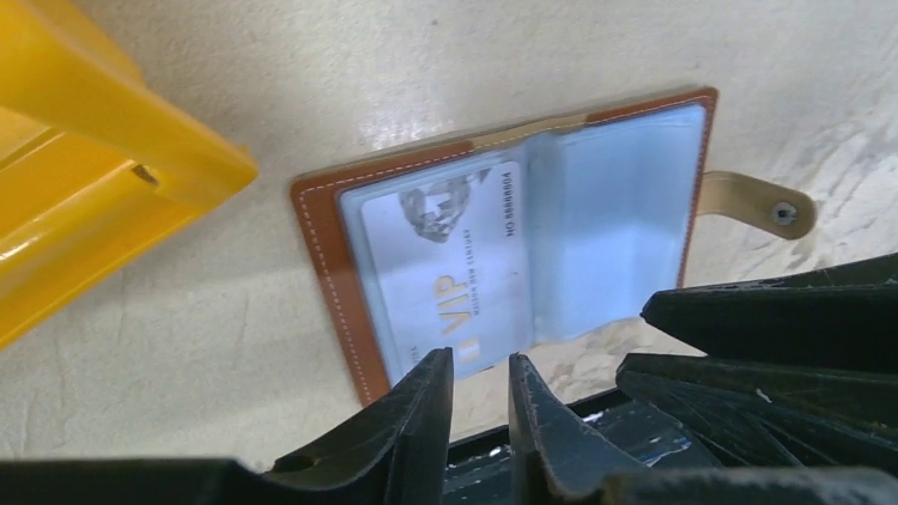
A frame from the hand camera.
(1) I need the width of the white credit card located at (444, 227). Tell me briefly.
Solution: Best guess: 5.5 centimetres.
